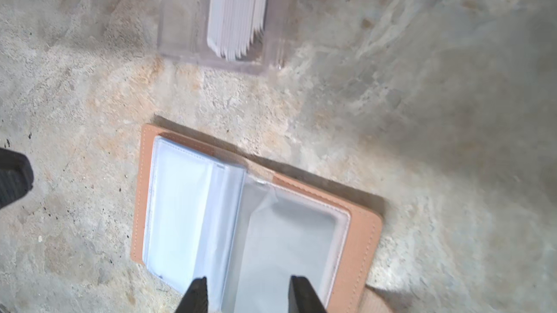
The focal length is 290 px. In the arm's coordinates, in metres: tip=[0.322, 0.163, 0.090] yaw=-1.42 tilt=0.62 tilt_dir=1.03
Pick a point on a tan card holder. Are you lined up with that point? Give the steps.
Tan card holder: pixel (349, 223)
Where the gripper would land if lowered straight down: (307, 218)
Error right in the picture: about 0.021 m
Error up in the picture: about 0.001 m
Picture right, in the arm's axes = (cos(yaw), sin(yaw)) = (cos(-1.42), sin(-1.42)) = (0.150, -0.989)
Picture up, in the arm's axes = (-sin(yaw), cos(yaw)) = (0.989, 0.150)
Move = error right * picture right + error up * picture up = 0.021 * (0.150, -0.989) + 0.001 * (0.989, 0.150) = (0.004, -0.021) m
Target = tip + move = (0.322, 0.163) + (0.004, -0.021) = (0.326, 0.142) m
Length of the move = sqrt(0.004^2 + (-0.021)^2) = 0.021 m
Lined up (within 0.02 m)? 0.021 >= 0.02, so no
